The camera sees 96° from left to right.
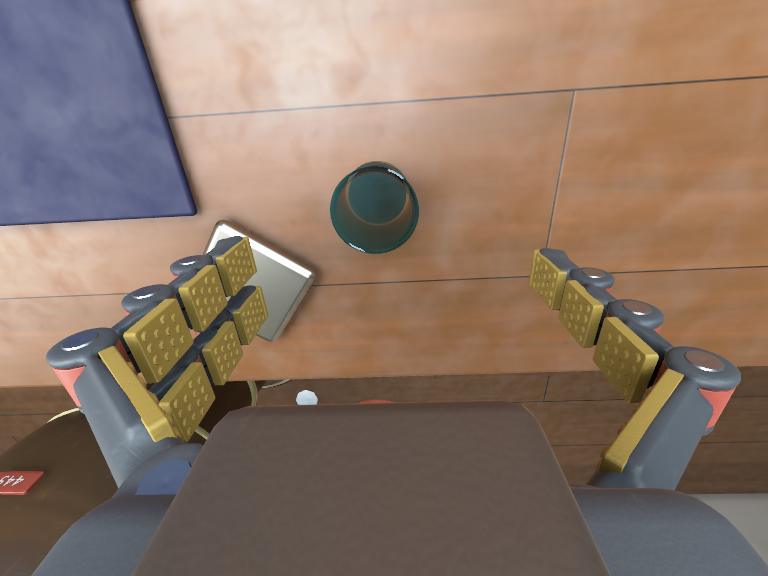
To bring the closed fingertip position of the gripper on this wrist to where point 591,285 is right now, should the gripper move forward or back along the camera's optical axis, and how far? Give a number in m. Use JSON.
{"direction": "back", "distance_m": 0.042}

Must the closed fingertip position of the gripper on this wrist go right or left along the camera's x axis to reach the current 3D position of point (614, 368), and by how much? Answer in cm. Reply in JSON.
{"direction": "right", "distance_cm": 6.7}

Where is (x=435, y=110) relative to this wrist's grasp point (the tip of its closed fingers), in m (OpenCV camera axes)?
(0.032, -0.116, 0.070)

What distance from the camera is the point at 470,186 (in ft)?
0.86

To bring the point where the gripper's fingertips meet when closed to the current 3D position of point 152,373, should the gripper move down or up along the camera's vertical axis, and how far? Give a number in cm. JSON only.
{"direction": "down", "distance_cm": 3.3}

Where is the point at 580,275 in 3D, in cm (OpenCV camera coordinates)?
(7.6, -0.5, 13.3)

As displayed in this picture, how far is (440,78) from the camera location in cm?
23.0

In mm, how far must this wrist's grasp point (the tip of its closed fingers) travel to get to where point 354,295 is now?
146

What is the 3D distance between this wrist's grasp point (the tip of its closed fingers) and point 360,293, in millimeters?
144

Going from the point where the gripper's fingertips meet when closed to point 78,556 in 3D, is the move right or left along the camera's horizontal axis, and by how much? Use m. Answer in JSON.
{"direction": "left", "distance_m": 0.041}

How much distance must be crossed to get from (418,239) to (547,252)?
5.53 inches

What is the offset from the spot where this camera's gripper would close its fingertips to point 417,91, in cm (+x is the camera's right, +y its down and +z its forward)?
(1.9, -12.6, 6.5)

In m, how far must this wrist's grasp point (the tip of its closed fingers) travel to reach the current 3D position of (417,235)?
0.12

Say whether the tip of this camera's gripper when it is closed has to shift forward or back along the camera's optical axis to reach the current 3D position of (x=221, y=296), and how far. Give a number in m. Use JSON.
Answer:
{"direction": "back", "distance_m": 0.034}

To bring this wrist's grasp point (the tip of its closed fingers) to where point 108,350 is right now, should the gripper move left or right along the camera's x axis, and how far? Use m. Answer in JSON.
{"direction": "left", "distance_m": 0.073}

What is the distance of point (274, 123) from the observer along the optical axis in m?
0.24

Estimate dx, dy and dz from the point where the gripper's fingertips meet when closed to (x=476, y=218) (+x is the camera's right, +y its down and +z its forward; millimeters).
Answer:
(70, -48, 106)

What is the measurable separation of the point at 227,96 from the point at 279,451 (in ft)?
0.90

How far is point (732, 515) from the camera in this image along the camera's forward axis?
1.59m

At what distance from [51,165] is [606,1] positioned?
39.3 cm
